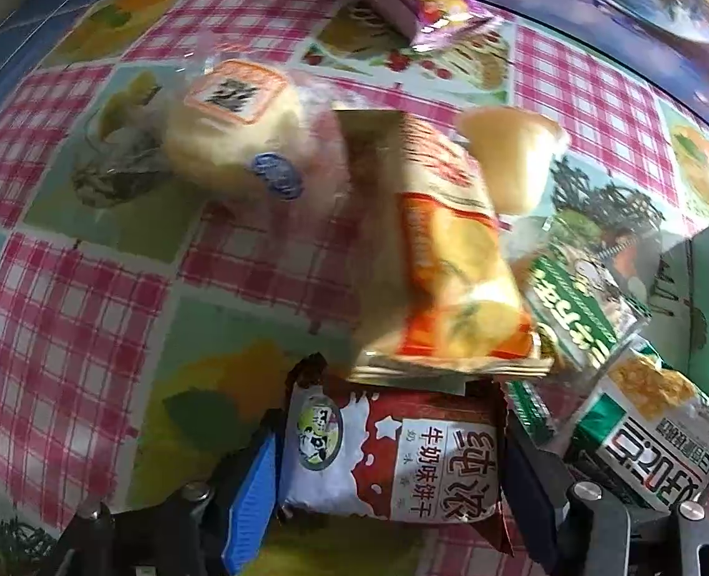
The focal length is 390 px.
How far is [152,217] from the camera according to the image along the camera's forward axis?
151 millimetres

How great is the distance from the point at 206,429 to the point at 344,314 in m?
0.067

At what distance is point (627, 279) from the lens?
152 mm

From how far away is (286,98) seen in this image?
0.396ft

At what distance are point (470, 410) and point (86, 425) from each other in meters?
0.147

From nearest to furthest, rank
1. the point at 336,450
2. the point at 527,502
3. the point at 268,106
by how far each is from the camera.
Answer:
1. the point at 527,502
2. the point at 336,450
3. the point at 268,106

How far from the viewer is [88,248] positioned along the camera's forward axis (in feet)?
0.478

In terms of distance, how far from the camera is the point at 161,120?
11.7 centimetres

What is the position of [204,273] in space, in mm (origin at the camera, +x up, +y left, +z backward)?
(7, 59, -144)

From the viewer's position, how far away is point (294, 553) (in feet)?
0.364

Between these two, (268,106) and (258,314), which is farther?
(258,314)

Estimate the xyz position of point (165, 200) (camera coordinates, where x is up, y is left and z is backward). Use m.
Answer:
(0.040, 0.085, -0.154)

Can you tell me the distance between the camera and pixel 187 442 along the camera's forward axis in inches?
4.83

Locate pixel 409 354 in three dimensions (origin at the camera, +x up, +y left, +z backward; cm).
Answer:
(-1.4, -1.1, -7.8)

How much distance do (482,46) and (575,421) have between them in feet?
0.727

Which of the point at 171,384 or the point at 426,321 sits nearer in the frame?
the point at 426,321

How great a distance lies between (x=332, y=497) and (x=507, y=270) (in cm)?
7.7

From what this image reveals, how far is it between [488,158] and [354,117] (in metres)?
0.055

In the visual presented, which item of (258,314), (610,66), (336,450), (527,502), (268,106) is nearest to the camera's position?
(527,502)

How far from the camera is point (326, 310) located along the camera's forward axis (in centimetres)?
14.1

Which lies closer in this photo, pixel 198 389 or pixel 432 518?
pixel 432 518

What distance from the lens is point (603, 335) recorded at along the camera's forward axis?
118 mm

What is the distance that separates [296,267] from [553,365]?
0.101 meters
